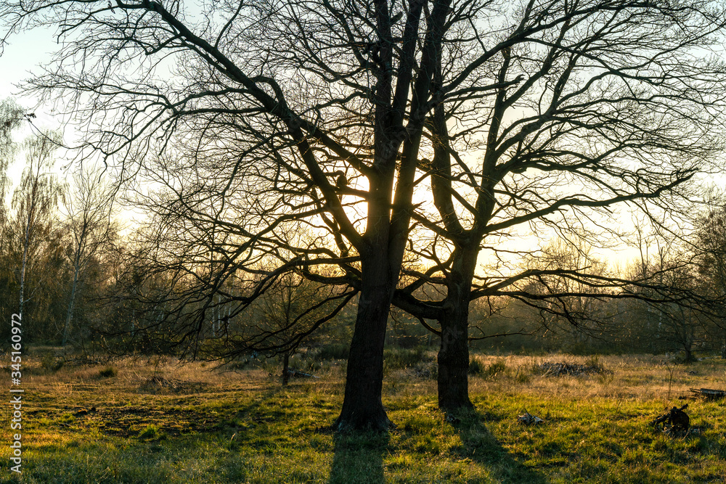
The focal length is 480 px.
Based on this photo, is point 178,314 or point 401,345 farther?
point 401,345

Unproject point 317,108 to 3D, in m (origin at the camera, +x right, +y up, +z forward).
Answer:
(-0.60, 1.76, 6.32)

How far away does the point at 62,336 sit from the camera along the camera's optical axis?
1235 inches

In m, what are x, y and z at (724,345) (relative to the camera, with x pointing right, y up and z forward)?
(21.37, -6.10, 28.33)

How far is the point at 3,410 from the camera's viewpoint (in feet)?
36.4

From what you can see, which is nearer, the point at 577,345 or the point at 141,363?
the point at 141,363

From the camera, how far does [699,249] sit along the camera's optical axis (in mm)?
8758

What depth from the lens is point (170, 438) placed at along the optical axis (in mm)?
8438

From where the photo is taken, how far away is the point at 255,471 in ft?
19.3

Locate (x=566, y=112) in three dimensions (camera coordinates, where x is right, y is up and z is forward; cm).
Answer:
(433, 276, 1017)

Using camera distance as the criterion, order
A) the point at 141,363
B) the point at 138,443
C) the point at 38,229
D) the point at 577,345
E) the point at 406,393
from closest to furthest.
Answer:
the point at 138,443
the point at 406,393
the point at 141,363
the point at 38,229
the point at 577,345

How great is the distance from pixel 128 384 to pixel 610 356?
92.9ft

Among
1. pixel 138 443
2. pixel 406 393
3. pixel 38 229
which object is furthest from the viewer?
pixel 38 229

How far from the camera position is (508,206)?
8.88 m

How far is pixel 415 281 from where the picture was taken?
10617mm

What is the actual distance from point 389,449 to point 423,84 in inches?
250

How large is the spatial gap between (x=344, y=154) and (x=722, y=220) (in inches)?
460

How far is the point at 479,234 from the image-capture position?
1084 centimetres

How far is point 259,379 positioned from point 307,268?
11580mm

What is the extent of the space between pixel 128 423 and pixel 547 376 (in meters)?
15.6

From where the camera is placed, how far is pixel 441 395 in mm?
10805

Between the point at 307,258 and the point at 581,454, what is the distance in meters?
5.55

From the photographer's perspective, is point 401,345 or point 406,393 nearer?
point 406,393
